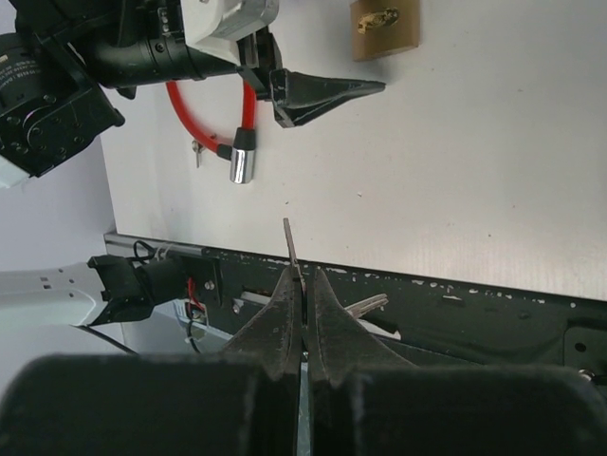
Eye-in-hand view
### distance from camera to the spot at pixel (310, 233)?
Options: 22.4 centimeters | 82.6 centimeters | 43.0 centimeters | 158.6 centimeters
43.0 centimeters

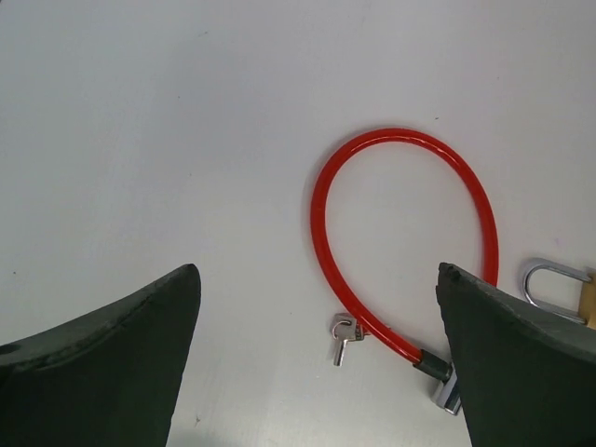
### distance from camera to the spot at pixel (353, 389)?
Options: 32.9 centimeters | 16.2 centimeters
32.9 centimeters

